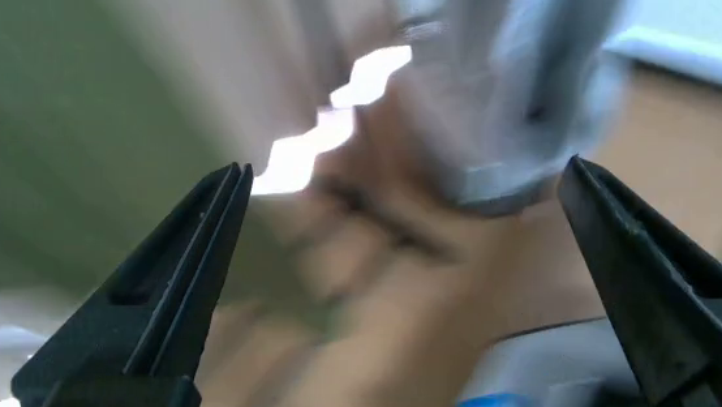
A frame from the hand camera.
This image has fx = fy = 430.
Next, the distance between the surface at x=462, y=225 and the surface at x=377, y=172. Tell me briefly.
0.243 m
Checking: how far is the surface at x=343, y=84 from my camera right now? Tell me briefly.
1.004 m or so.
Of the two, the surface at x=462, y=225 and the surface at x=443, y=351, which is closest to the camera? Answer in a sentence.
The nearer one is the surface at x=443, y=351.
